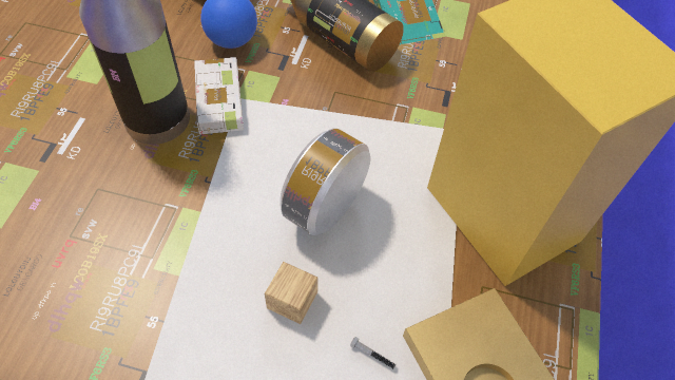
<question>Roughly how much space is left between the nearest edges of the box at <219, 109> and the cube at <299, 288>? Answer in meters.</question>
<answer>0.158</answer>
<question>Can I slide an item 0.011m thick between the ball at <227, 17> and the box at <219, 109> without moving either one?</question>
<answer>Yes</answer>
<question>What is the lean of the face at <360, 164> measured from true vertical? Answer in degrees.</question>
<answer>0</answer>
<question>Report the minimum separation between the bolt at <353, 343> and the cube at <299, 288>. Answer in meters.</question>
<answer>0.042</answer>
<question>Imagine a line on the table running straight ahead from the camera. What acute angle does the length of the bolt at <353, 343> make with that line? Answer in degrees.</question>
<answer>61</answer>
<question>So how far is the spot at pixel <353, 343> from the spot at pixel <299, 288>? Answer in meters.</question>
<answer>0.059</answer>
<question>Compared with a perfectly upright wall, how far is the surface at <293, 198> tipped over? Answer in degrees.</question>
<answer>26</answer>
